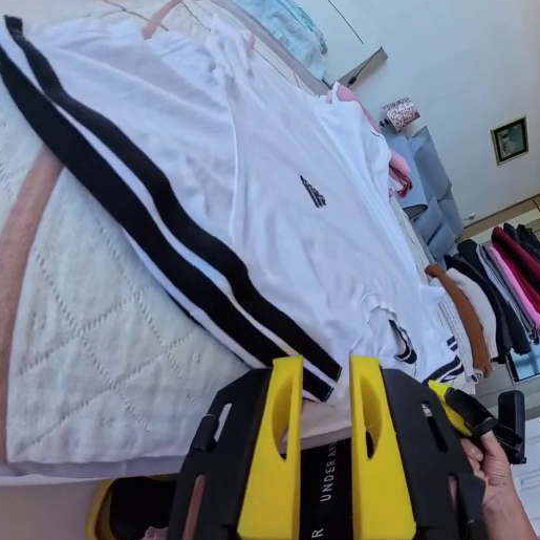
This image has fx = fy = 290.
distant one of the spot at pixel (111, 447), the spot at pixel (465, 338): spot at pixel (465, 338)
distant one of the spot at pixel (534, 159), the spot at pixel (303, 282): spot at pixel (534, 159)
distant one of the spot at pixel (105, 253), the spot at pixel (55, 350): spot at pixel (105, 253)
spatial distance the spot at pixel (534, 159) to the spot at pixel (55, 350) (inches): 195.8
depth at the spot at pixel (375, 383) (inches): 3.7
